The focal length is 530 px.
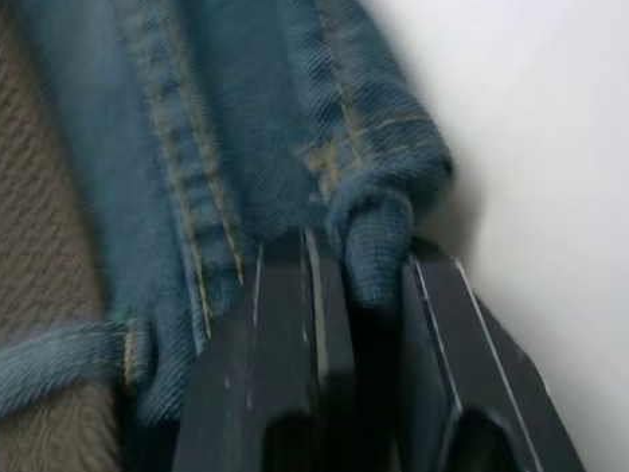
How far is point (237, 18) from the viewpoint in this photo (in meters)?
0.10

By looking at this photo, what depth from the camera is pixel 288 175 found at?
9.5 cm

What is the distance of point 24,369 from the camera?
86 millimetres

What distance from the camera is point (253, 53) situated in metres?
0.10

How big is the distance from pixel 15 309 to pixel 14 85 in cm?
4.9

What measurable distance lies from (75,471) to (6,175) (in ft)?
0.20

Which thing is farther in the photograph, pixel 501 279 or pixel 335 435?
pixel 501 279

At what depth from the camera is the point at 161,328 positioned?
0.281ft

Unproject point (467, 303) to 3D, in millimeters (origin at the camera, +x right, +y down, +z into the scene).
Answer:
(20, 9, 69)

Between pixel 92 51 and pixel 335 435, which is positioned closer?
pixel 335 435

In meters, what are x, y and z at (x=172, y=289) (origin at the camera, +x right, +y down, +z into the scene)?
(-0.024, 0.009, 0.088)

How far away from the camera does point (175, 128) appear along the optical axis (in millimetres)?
97

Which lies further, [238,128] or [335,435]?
[238,128]

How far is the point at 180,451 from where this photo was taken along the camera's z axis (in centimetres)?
5.8

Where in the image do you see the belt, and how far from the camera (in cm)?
(2, 182), 10.3 cm

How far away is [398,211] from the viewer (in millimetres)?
79

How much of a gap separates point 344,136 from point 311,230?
0.02 meters
